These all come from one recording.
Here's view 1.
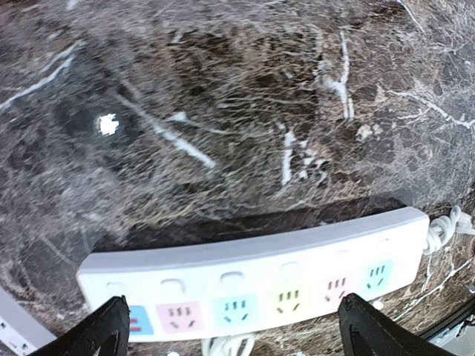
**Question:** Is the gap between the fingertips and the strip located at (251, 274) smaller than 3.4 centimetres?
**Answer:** Nope.

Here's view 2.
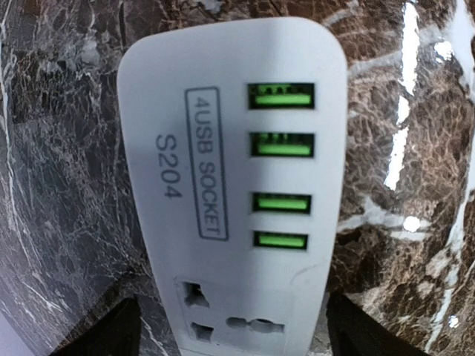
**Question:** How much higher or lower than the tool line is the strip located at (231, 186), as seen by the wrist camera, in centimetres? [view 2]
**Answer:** up: 6.4

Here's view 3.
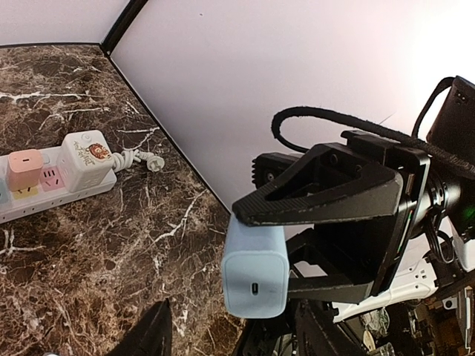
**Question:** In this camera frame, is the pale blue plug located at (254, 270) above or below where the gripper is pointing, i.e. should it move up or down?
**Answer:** up

